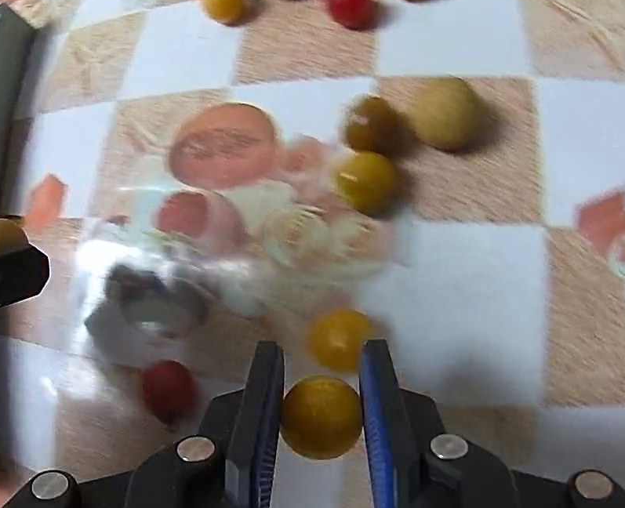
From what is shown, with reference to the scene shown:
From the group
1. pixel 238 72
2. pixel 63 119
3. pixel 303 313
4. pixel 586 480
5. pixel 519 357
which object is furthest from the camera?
pixel 63 119

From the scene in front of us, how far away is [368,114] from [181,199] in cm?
8.7

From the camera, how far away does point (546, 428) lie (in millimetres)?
142

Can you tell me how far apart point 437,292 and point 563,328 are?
47 mm

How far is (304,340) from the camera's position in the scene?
171mm

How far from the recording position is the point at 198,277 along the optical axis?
7.42 inches

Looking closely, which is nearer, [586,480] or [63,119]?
[586,480]

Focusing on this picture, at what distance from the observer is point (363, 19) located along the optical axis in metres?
0.194

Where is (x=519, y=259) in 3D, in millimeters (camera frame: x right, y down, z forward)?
(72, 2, 158)

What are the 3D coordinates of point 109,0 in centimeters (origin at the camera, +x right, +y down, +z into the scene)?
(-13.0, -15.9, 25.5)

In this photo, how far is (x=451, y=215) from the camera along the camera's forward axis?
0.168 m

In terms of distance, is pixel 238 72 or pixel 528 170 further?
pixel 238 72

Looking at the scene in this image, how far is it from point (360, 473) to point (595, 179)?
13.6 centimetres

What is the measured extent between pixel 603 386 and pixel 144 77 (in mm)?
246

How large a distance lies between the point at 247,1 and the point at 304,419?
8.06 inches

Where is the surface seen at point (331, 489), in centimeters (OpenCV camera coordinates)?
(0.6, 8.3, 15.5)

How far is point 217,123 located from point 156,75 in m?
0.053

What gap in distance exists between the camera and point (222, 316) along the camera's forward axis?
0.182 m

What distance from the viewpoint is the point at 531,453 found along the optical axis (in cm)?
14.1

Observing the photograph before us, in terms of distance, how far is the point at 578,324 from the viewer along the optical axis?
14.7cm

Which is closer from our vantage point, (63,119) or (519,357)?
(519,357)

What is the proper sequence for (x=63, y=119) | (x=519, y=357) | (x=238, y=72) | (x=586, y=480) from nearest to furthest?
(x=586, y=480) → (x=519, y=357) → (x=238, y=72) → (x=63, y=119)

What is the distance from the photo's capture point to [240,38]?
0.215 m
